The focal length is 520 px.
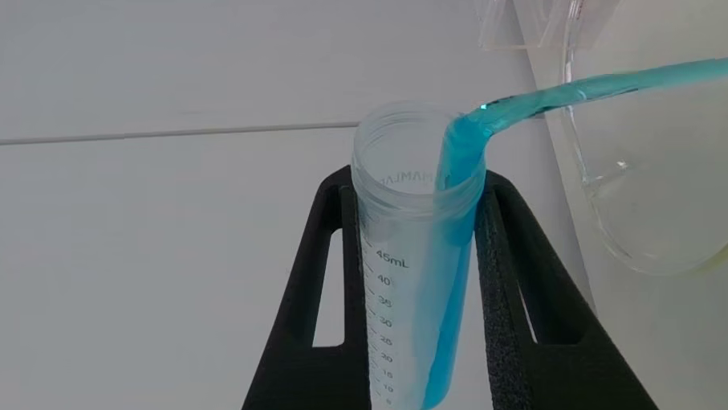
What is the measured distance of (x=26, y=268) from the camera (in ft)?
1.21

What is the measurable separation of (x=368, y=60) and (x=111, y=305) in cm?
28.0

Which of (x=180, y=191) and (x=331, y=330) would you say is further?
(x=180, y=191)

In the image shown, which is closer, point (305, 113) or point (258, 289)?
point (258, 289)

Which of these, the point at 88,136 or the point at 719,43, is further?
the point at 88,136

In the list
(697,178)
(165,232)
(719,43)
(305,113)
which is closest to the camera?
(719,43)

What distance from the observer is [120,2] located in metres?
0.46

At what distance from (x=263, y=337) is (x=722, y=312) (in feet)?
0.89

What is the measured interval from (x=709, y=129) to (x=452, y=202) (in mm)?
206

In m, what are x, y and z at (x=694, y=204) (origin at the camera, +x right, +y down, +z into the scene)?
(0.174, 0.000, 0.266)

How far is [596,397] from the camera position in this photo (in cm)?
6.9

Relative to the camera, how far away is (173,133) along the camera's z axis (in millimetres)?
415

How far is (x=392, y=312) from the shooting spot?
0.14 meters

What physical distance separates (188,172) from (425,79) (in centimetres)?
21.1

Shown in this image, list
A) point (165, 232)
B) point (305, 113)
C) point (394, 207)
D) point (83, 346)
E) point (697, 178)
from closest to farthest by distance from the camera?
point (394, 207)
point (697, 178)
point (83, 346)
point (165, 232)
point (305, 113)

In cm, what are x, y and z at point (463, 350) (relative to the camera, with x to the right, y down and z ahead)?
(6.9, 10.0, 35.4)

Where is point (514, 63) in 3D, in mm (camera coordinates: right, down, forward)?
(135, -127, 460)

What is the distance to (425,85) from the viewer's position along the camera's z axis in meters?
0.45

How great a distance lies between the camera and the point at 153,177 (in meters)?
0.40

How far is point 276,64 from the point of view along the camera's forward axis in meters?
0.44

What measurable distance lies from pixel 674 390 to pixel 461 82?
0.28 m

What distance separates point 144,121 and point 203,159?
0.06 metres

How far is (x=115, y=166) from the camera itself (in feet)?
1.32
